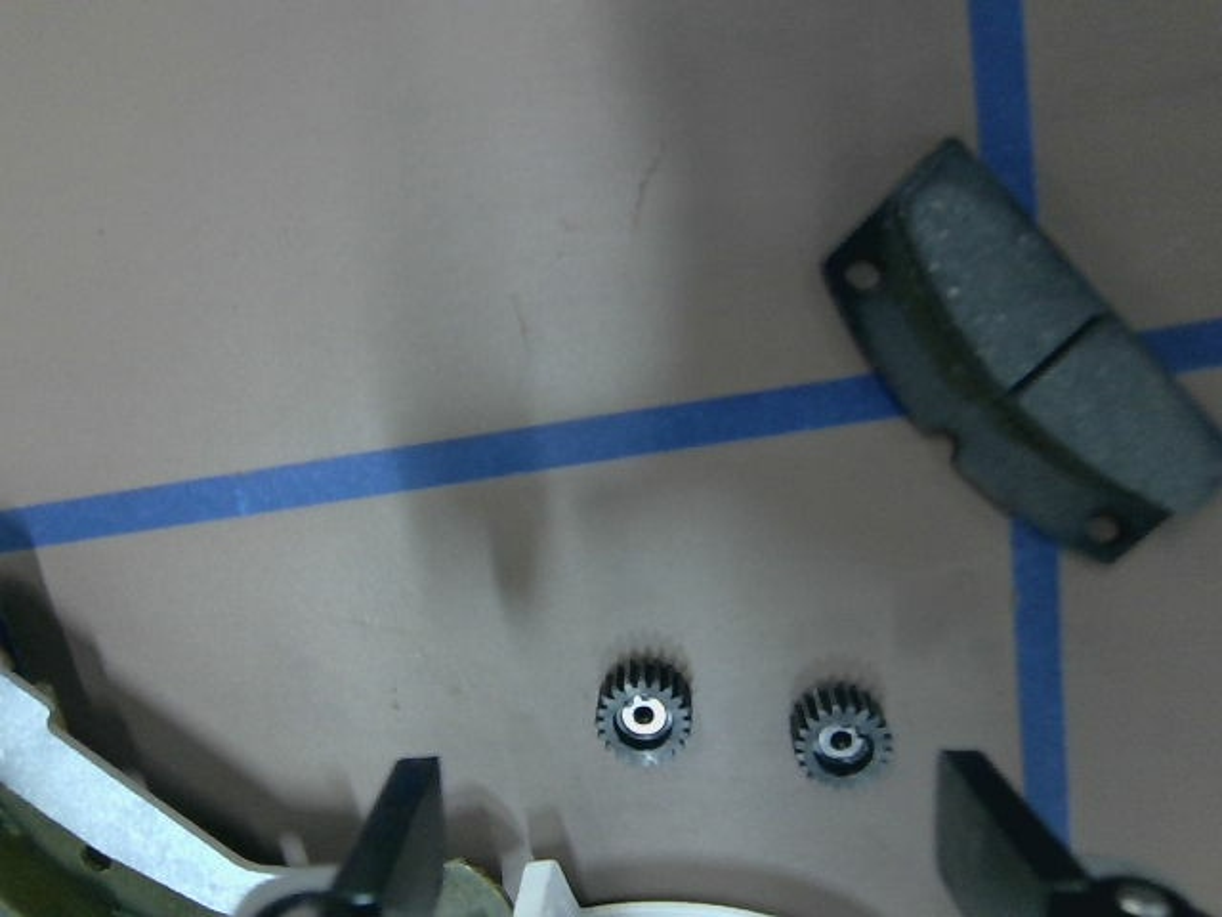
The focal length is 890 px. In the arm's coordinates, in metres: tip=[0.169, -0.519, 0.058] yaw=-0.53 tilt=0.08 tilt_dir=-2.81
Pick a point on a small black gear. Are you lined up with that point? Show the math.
Small black gear: pixel (642, 717)
Spot straight below the gripper: (681, 683)
Gap right in the image ~ -0.009 m
Gap up in the image ~ -0.009 m
Image right, in the arm's axes = (cos(yaw), sin(yaw)) = (cos(-0.53), sin(-0.53)) = (0.863, -0.506)
Image up, in the arm's axes = (-sin(yaw), cos(yaw)) = (0.506, 0.863)
Move = gap right * image right + gap up * image up = -0.009 * (0.863, -0.506) + (-0.009) * (0.506, 0.863) = (-0.012, -0.003) m
Goal = tip + move = (0.169, -0.519) + (-0.012, -0.003) = (0.157, -0.522) m
Length of the move = sqrt((-0.012)**2 + (-0.003)**2) = 0.012 m
Lined up (within 0.02 m)? 0.012 < 0.02, so yes
